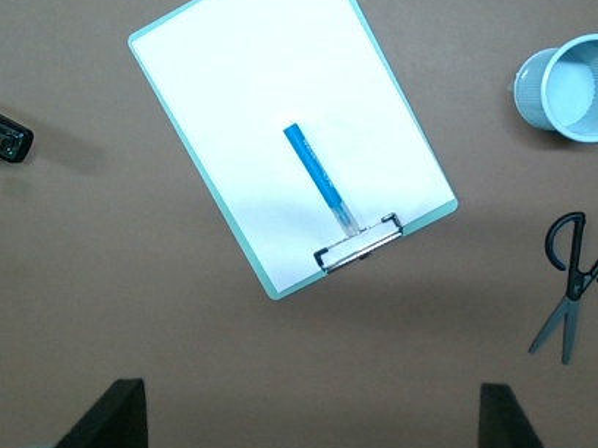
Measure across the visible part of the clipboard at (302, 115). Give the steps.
Real size: about 22.1 cm
Edges: (200, 170), (391, 68)
Size in pixels = sqrt((391 - 200)^2 + (170 - 68)^2) = 217 px
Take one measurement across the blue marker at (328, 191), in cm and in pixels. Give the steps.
Real size: about 13.0 cm
Edges: (289, 126), (355, 235)
Size in pixels = sqrt((355 - 289)^2 + (235 - 126)^2) = 127 px
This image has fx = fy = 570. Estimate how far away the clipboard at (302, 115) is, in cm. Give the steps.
Depth = focal length * real size / size in pixels = 570 * 22.1 / 217 = 58.1 cm
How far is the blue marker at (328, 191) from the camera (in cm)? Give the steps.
Depth = focal length * real size / size in pixels = 570 * 13.0 / 127 = 58.3 cm
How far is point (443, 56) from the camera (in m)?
0.56
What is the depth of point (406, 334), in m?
0.60
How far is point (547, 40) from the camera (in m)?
0.56
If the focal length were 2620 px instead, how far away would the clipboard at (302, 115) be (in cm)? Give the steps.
Depth = focal length * real size / size in pixels = 2620 * 22.1 / 217 = 266.8 cm
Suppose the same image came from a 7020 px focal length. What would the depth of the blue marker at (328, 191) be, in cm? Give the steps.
Depth = focal length * real size / size in pixels = 7020 * 13.0 / 127 = 718.6 cm
